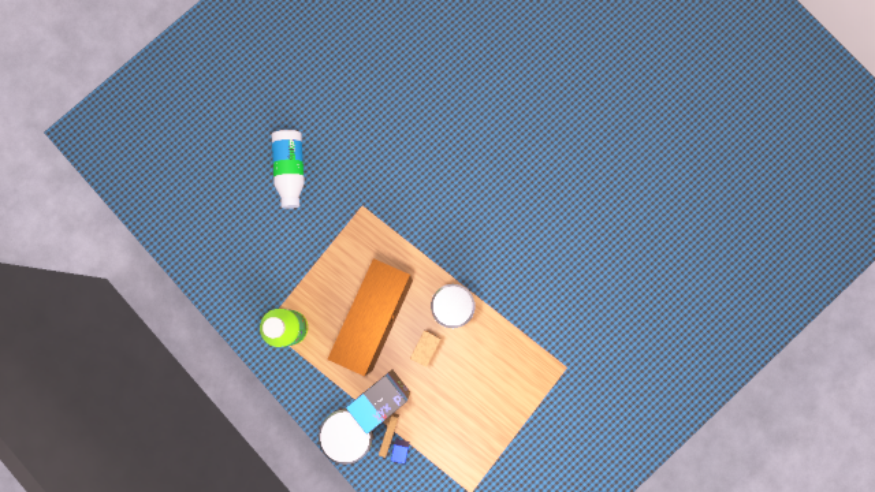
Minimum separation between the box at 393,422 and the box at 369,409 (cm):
0.7
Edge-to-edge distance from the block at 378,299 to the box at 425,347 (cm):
4.9
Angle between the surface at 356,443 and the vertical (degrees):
90
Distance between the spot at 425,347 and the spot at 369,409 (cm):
13.2
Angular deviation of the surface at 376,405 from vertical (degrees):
90
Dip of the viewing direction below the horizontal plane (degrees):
84
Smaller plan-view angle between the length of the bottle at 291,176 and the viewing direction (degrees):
5
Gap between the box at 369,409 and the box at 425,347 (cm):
3.7
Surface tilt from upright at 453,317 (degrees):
88
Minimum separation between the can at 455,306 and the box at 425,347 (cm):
1.9
